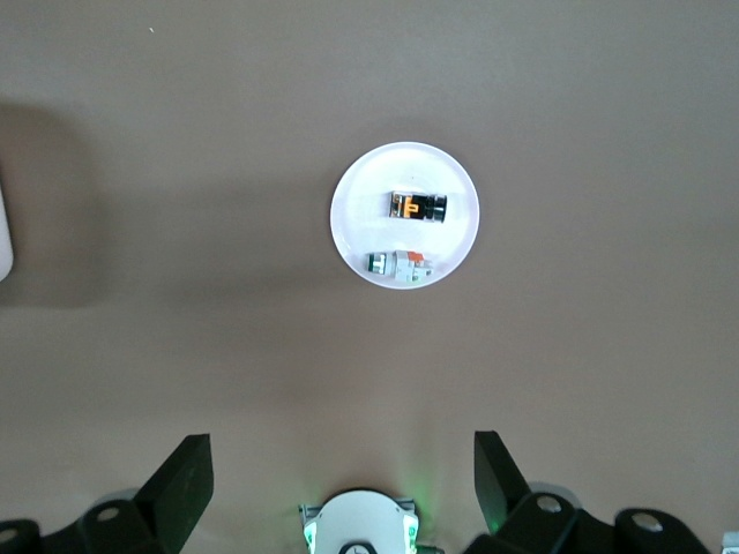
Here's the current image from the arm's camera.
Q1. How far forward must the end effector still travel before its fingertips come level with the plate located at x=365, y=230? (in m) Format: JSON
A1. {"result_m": 0.419}

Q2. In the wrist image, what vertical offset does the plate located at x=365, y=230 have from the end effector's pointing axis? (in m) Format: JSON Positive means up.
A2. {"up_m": 0.074}

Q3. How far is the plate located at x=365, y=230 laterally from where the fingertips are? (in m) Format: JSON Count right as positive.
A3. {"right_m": 0.006}

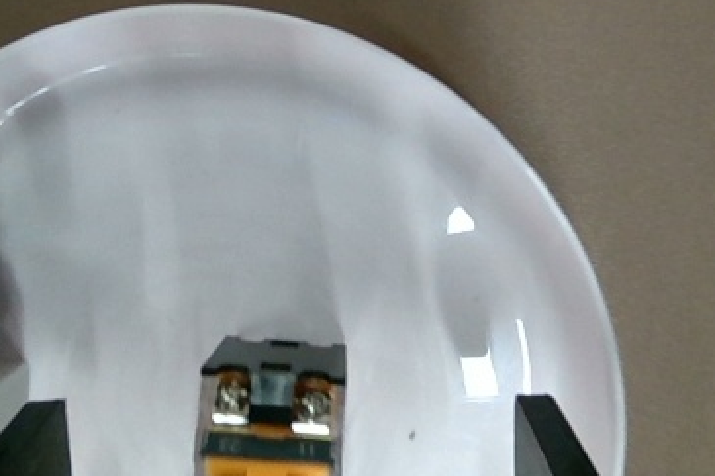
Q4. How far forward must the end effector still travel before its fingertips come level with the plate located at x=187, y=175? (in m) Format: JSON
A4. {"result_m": 0.018}

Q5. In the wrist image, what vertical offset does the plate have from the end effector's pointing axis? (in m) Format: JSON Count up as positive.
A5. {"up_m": 0.049}

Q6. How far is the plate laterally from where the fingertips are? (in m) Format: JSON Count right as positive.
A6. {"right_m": -0.025}

